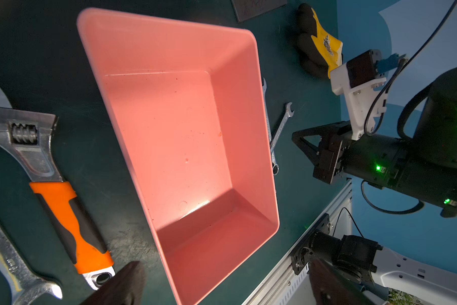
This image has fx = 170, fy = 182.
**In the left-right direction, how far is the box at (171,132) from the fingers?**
About 7 centimetres to the left.

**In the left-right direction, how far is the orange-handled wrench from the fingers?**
About 15 centimetres to the left.

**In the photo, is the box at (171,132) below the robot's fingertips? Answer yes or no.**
No.

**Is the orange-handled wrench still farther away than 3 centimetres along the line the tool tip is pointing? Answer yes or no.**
yes

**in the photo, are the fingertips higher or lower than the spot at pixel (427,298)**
In the photo, the fingertips appear higher than the spot at pixel (427,298).

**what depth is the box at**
Somewhere near 22 centimetres.

